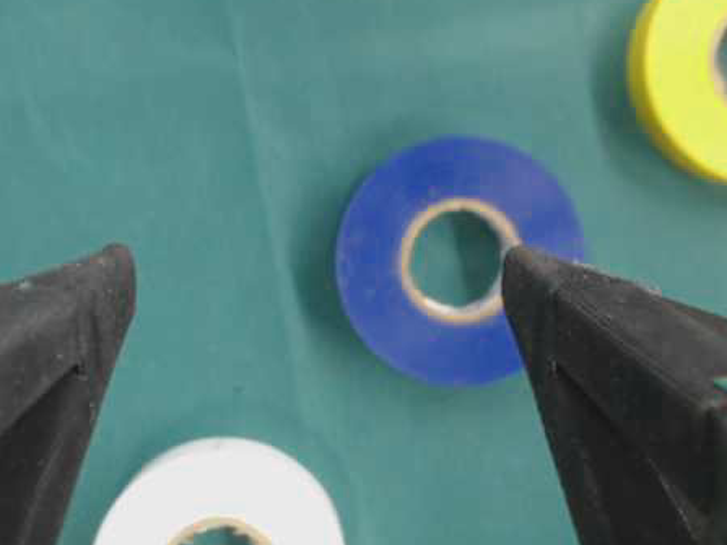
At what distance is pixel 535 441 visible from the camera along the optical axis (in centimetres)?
33.4

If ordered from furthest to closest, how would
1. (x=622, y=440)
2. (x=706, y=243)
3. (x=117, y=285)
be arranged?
(x=706, y=243), (x=117, y=285), (x=622, y=440)

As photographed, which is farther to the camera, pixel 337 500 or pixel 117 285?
pixel 337 500

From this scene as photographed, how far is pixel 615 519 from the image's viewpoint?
13.0 centimetres

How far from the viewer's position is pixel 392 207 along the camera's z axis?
1.018ft

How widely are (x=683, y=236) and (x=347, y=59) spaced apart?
12.1cm

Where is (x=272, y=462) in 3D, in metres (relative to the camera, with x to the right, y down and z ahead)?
(-0.027, 0.057, 0.312)

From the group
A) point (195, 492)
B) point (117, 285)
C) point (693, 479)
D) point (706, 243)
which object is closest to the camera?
point (693, 479)

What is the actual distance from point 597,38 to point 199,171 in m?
0.133

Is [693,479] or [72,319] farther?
[72,319]

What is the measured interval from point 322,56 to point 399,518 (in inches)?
5.83

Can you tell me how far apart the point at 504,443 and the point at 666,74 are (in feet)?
0.408

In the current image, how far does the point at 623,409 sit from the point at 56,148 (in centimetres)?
24.3

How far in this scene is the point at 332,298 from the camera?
1.074ft

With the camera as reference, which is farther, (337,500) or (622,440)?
(337,500)

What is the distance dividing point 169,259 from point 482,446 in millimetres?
115

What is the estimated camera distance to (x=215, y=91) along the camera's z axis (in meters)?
0.321

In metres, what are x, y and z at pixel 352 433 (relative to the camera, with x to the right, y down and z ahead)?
(-0.004, 0.051, 0.330)

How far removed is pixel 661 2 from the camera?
313 millimetres

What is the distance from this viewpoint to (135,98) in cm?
32.0

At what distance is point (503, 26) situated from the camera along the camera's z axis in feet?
1.073

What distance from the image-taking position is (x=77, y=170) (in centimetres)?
31.9

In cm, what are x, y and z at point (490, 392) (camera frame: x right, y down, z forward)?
(4.0, 3.8, 33.2)
